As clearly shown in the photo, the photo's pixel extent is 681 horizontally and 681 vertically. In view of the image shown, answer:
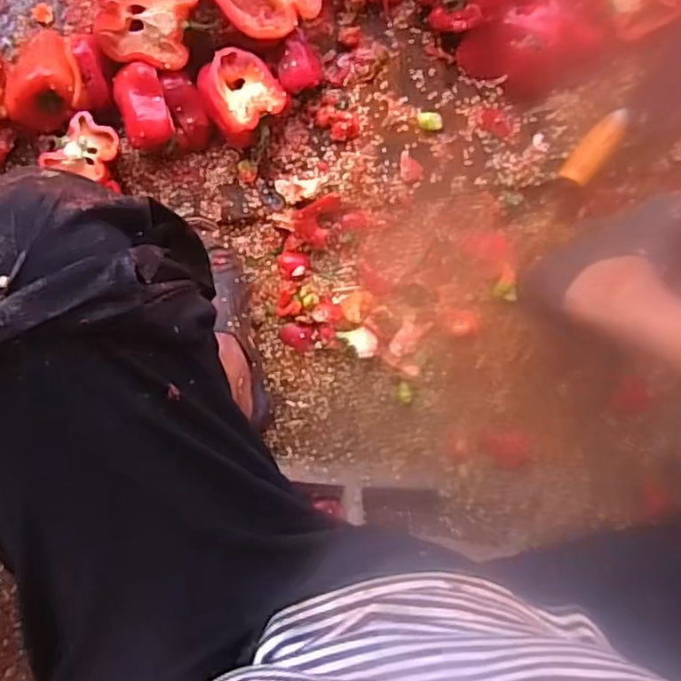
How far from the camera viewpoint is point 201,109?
59.5 centimetres

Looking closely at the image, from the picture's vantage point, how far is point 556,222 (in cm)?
72.5

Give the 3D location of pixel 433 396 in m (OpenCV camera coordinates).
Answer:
(0.094, 0.054, 0.731)

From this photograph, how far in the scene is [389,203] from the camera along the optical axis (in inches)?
26.85

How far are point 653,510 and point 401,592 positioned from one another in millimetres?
500

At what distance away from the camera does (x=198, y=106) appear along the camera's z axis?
59.2 cm

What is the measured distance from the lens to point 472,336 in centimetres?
73.1

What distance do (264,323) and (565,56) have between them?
1.431ft

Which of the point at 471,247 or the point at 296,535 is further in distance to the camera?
the point at 471,247

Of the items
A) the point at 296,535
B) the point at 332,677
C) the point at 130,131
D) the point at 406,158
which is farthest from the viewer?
the point at 406,158

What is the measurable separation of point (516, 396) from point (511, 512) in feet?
0.41

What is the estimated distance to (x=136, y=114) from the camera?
55.8cm

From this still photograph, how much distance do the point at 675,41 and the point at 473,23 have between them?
0.23 metres

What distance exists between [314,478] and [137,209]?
1.587 ft

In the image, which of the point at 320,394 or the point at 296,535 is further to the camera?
the point at 320,394

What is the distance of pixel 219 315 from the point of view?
0.60m

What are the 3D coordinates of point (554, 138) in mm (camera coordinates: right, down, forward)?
(228, -225, 705)

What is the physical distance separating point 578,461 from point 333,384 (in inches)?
11.20

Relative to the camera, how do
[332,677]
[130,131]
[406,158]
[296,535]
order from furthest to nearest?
[406,158]
[130,131]
[296,535]
[332,677]

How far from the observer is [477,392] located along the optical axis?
746 millimetres

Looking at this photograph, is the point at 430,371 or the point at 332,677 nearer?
the point at 332,677

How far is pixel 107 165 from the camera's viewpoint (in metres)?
0.61

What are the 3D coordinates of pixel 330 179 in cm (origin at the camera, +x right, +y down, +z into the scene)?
(-1.2, -17.2, 65.1)
